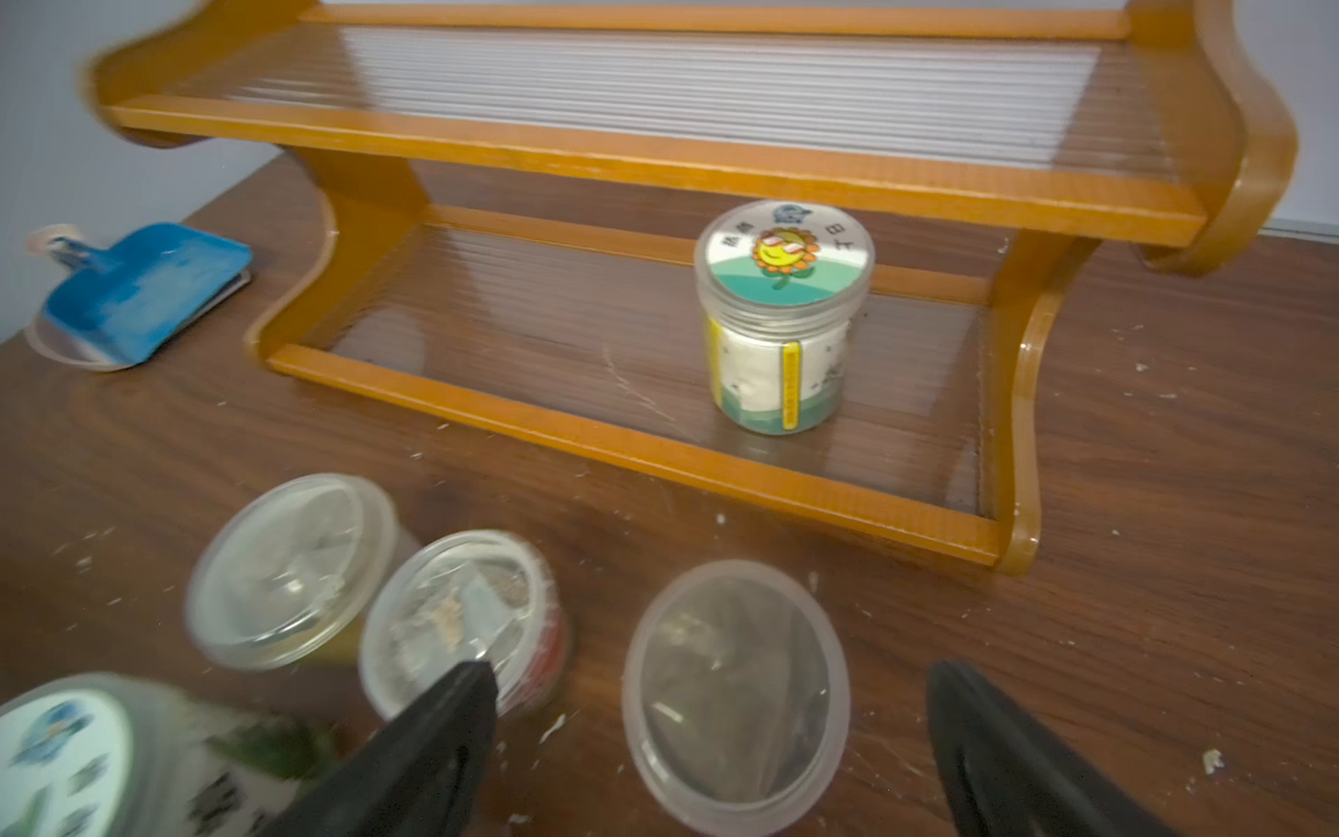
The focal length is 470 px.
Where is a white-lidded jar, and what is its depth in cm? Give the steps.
Position in the image: (783, 257)
Edges: (699, 297), (850, 332)
Apparent span = sqrt((850 - 699)^2 + (332 - 297)^2) = 155 px
True span ≈ 7.6 cm
Depth = focal length * true span / apparent span = 470 * 7.6 / 155 = 23.0 cm
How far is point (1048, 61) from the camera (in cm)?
21.0
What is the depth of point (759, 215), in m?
0.247
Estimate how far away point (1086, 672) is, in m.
0.213
